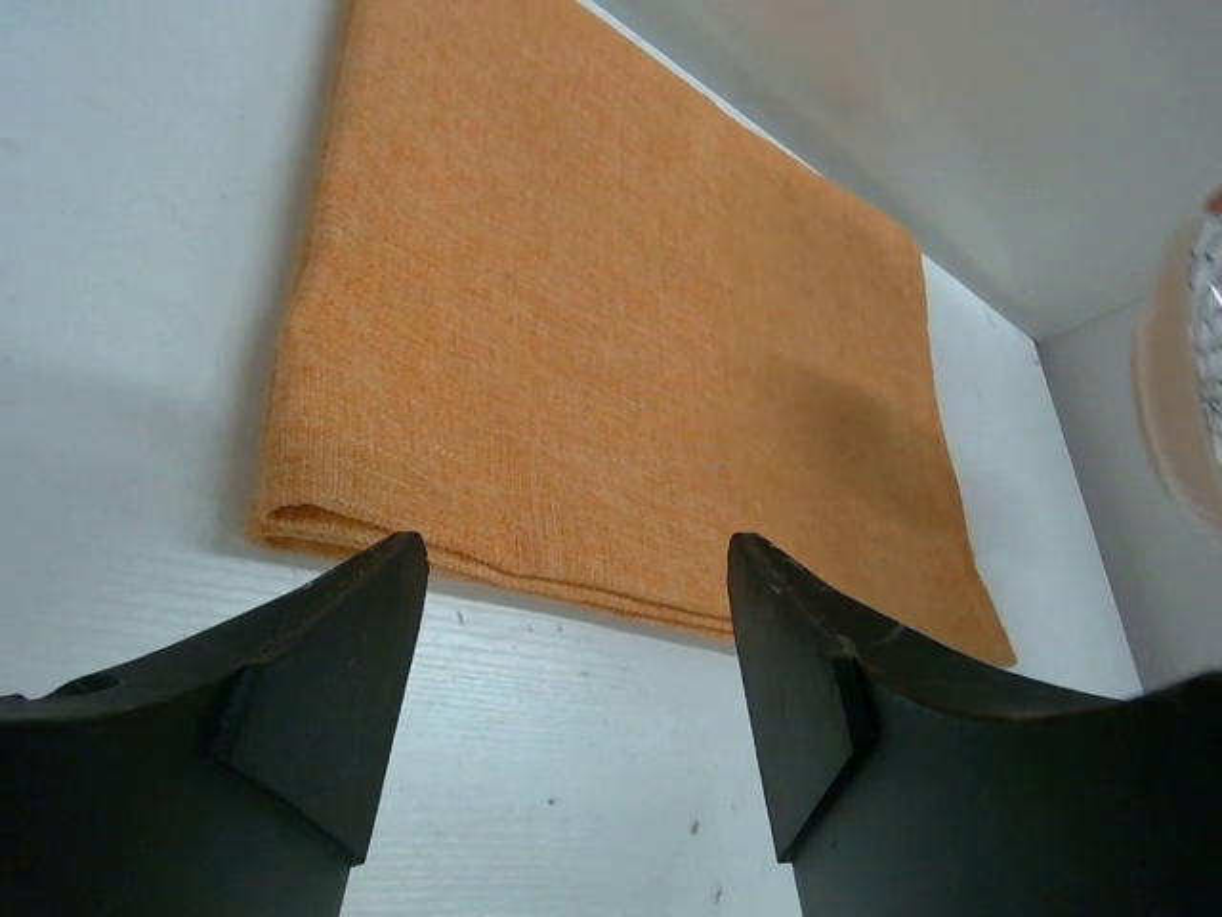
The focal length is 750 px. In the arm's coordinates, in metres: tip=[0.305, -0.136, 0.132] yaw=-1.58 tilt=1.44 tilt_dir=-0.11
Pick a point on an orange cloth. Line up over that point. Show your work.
Orange cloth: pixel (596, 339)
Where the gripper would land: (357, 678)
Gap right in the image ≈ 0.082 m
Gap up in the image ≈ 0.168 m
Image right, in the arm's axes = (cos(yaw), sin(yaw)) = (cos(-1.58), sin(-1.58)) = (-0.009, -1.000)
Image up, in the arm's axes = (-sin(yaw), cos(yaw)) = (1.000, -0.009)
Move = gap right × image right + gap up × image up = 0.082 × (-0.009, -1.000) + 0.168 × (1.000, -0.009) = (0.167, -0.084) m
Goal = tip + move = (0.305, -0.136) + (0.167, -0.084) = (0.472, -0.220) m
Distance to move = √(0.167² + (-0.084)²) = 0.187 m
Lined up to begin with (within 0.02 m)? 0.187 ≥ 0.02, so no
